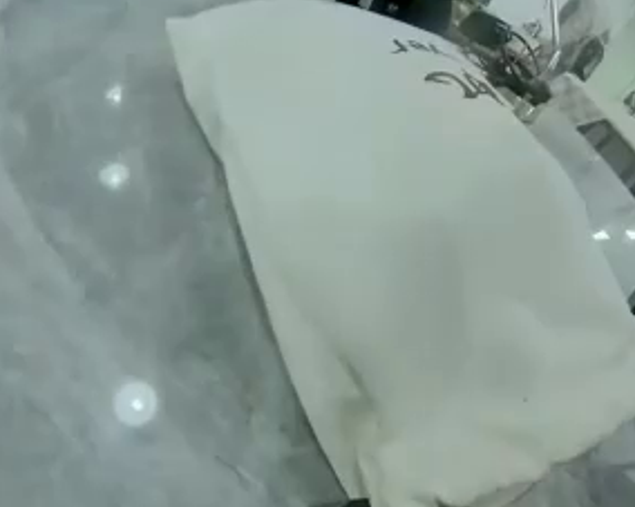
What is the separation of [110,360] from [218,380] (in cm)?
3.7

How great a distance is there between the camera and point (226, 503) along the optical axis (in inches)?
3.34

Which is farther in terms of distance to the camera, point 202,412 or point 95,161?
point 95,161

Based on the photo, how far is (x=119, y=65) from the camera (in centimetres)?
21.7

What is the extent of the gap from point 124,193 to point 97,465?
0.113m

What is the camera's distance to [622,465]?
12.5 centimetres

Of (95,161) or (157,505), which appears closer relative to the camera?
(157,505)

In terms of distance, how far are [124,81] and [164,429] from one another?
0.694 feet

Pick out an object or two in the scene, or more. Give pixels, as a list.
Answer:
- bag (414, 240)

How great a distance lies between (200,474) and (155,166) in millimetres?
139

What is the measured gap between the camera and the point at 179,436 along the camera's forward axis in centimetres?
9.5

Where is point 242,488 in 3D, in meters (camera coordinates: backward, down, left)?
(-0.089, 0.071, 0.026)

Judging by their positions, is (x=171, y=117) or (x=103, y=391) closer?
(x=103, y=391)

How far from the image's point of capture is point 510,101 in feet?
1.289

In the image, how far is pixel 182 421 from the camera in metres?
0.099

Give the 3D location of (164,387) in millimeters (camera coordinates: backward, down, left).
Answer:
(-104, 42, 52)

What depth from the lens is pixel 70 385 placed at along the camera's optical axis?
9.6cm

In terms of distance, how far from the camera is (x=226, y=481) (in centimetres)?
8.9
